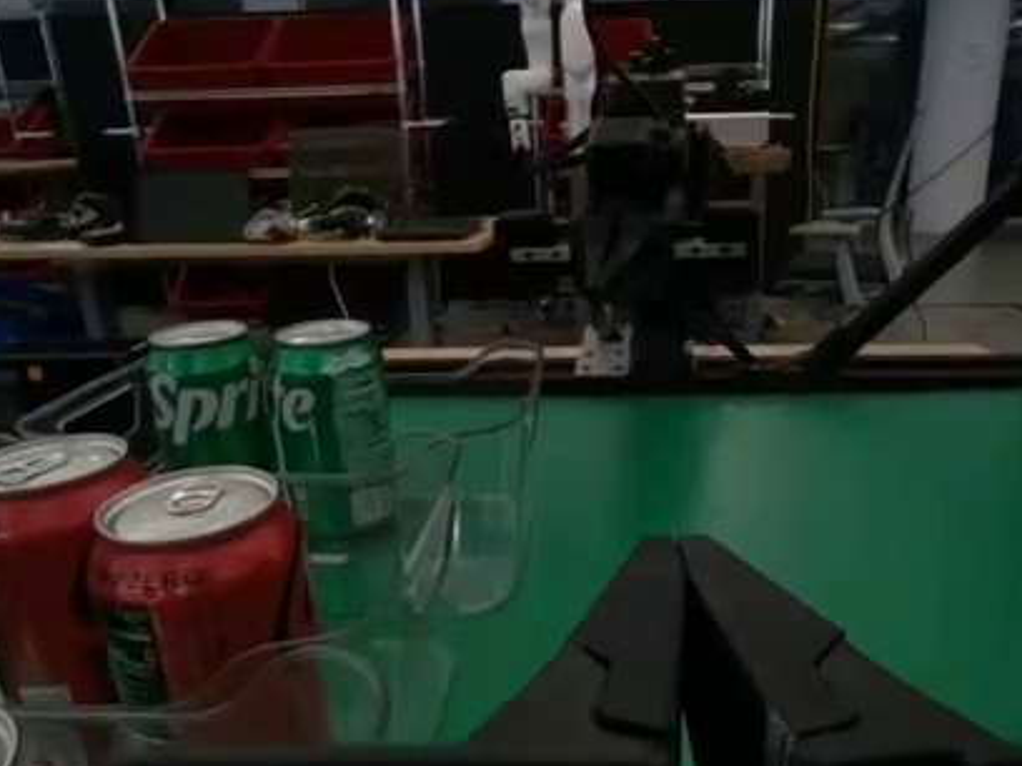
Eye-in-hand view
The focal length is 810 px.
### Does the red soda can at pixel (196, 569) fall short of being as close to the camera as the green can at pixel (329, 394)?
no

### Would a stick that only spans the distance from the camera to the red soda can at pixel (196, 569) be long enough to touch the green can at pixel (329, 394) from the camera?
no

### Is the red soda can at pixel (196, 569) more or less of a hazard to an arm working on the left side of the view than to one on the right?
more

